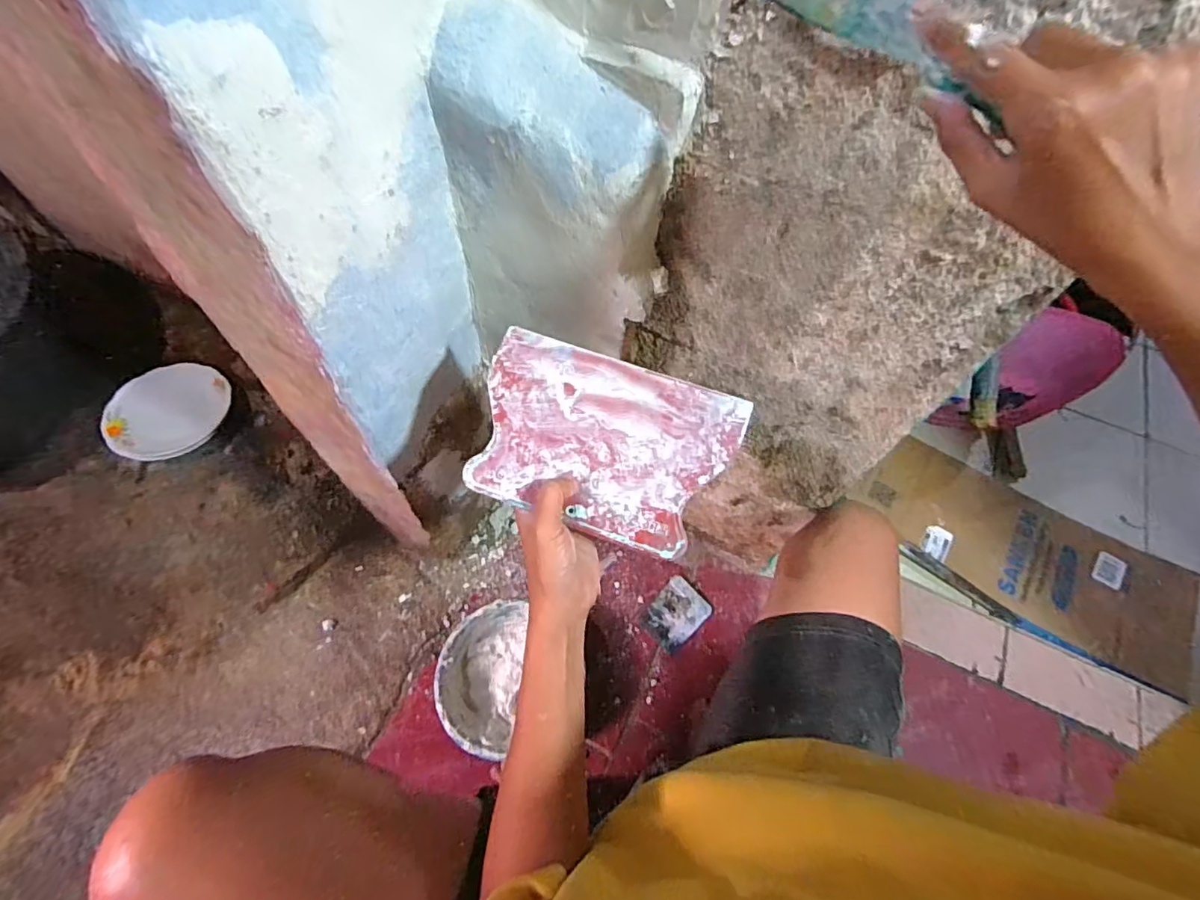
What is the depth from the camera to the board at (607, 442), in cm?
42.7
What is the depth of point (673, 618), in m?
0.837
